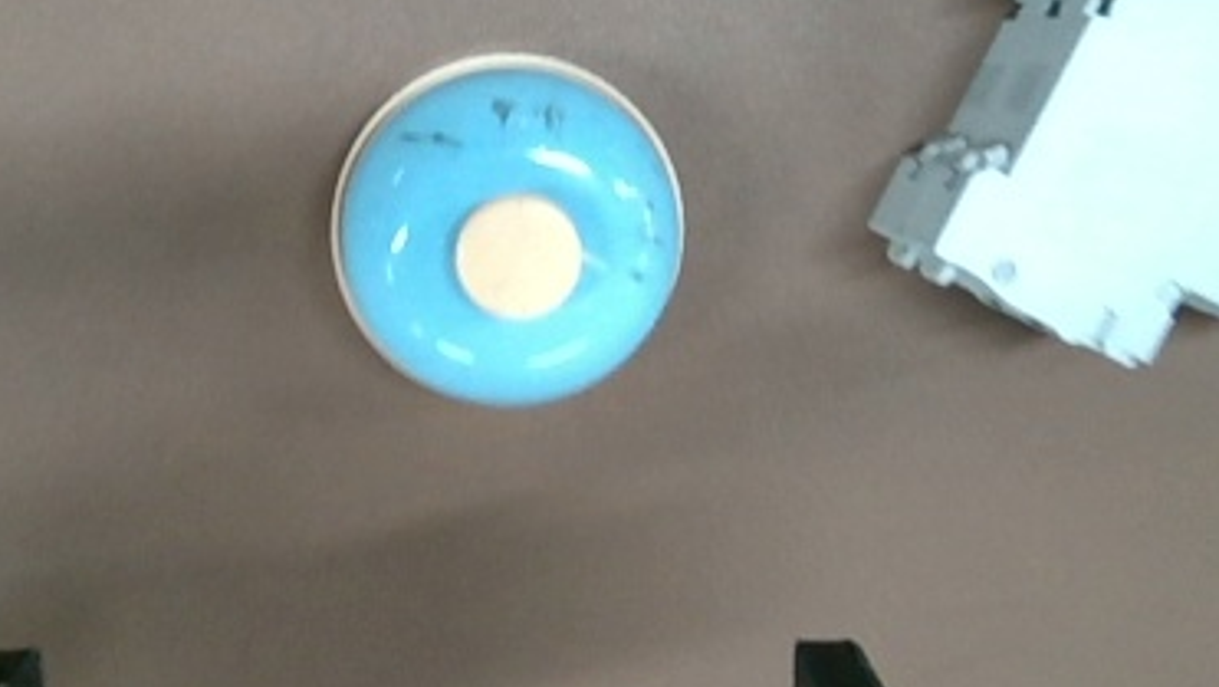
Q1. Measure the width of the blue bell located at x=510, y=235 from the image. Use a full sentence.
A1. A grasp on the blue bell located at x=510, y=235 requires a jaw opening of about 5.9 centimetres.

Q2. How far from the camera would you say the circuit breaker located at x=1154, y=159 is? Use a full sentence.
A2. The camera is separated from the circuit breaker located at x=1154, y=159 by 21.0 centimetres.

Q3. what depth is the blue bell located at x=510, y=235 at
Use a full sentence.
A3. The camera sees the blue bell located at x=510, y=235 at a depth of 20.0 centimetres.

